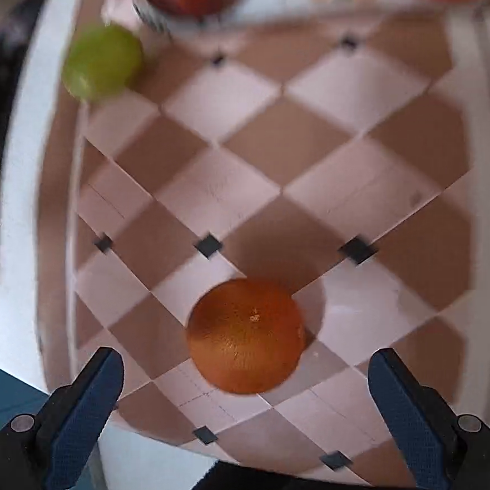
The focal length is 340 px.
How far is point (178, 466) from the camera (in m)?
1.159
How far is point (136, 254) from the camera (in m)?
0.221
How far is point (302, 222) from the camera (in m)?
0.180
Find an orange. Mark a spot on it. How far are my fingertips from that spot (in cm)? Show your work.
Where the fingertips would meet: at (247, 352), depth ≈ 12.9 cm
Orange: at (245, 328), depth ≈ 14.0 cm
Ahead = object depth - fingertip depth = 14.0 - 12.9 = 1.1 cm
Right of the fingertips ≈ -0.1 cm
Down from the fingertips ≈ -0.8 cm
Distance = √(ahead² + right² + down²) = √(1.1² + (-0.1)² + (-0.8)²) = 1.4 cm
